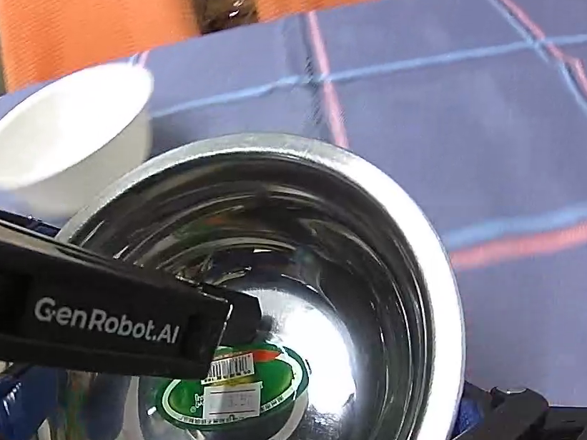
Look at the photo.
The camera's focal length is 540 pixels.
How far away from the viewer does the green sticker sit? Measure in cm. Format: JSON
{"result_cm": 14.2}
How far does the steel bowl lie from the point of view of this shot? Measure in cm. Format: JSON
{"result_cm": 14.8}
Looking at this picture, how long is the green sticker? Measure in cm. Format: JSON
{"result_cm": 4.3}
